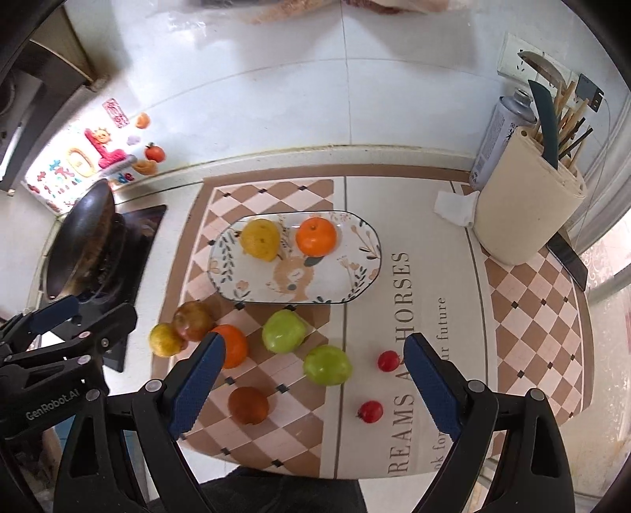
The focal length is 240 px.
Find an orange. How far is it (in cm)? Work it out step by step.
Pixel: (316, 236)
Opposite edges: (300, 250), (333, 224)
Size in the image = √((333 − 300)² + (250 − 224)²) = 42 px
True size ≈ 6.2 cm
Distance from the camera = focal length × true size / size in the image = 240 × 6.2 / 42 = 35.4 cm
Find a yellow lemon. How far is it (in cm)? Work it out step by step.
Pixel: (260, 239)
Opposite edges: (240, 234), (280, 244)
Size in the image = √((280 − 240)² + (244 − 234)²) = 41 px
True size ≈ 6.2 cm
Distance from the camera = focal length × true size / size in the image = 240 × 6.2 / 41 = 36.3 cm
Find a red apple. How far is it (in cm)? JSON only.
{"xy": [193, 320], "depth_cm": 31.9}
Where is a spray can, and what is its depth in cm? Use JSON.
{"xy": [497, 138], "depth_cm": 28.4}
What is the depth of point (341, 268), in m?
0.371
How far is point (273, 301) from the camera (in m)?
0.347
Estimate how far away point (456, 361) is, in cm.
29.3
